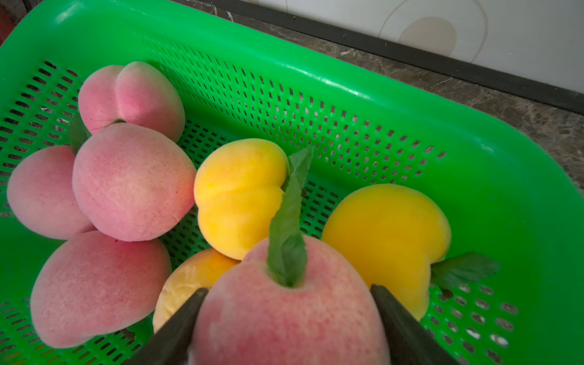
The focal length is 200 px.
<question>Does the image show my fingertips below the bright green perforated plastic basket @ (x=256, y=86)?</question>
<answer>Yes.</answer>
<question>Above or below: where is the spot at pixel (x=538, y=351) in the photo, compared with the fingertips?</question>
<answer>Below.</answer>
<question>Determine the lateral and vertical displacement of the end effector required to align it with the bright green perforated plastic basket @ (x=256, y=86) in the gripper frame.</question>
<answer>2.6 cm to the left; 7.9 cm up.</answer>
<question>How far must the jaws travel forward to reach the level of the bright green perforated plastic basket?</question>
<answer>Approximately 9.6 cm.</answer>
